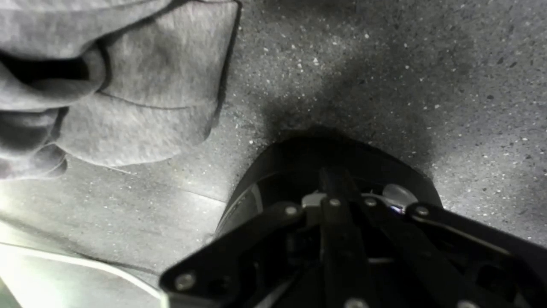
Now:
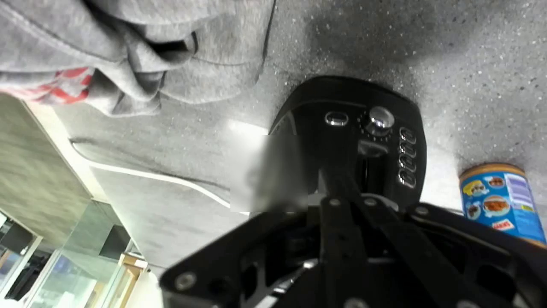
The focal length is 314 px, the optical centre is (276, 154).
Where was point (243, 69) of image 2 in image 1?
[184, 116]
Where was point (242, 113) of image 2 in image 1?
[189, 180]
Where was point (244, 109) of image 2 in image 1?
[192, 175]
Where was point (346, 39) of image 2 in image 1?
[341, 83]
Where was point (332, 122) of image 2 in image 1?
hidden
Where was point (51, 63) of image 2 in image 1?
out of view
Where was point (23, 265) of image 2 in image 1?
out of view
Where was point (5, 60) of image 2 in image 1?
out of view
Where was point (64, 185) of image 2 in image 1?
out of view
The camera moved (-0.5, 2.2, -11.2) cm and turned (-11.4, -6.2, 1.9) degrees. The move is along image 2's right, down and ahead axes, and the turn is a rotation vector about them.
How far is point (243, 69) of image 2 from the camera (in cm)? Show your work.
Match in image 1: (184, 116)
Lens distortion: small
With the camera's turn undone = (184, 116) rotated by (11.4, 6.2, -1.9) degrees = (215, 55)
Shift in x = 215 - 243 = -28 px
Pixels from centre = 215 - 276 = -61 px
Depth = (focal length * move right - pixels from centre * move ahead) / shift = (314 * (-0.5) - (-61) * (-11.2)) / (-28) = (-157 - 683.2) / (-28) = -840.2 / (-28) = 30.0 cm
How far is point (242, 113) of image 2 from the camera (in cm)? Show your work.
Match in image 1: (189, 180)
Lens distortion: small
With the camera's turn undone = (189, 180) rotated by (11.4, 6.2, -1.9) degrees = (224, 120)
Shift in x = 224 - 242 = -18 px
Pixels from centre = 224 - 276 = -52 px
Depth = (focal length * move right - pixels from centre * move ahead) / shift = (314 * (-0.5) - (-52) * (-11.2)) / (-18) = (-157 - 582.4) / (-18) = -739.4 / (-18) = 41.1 cm
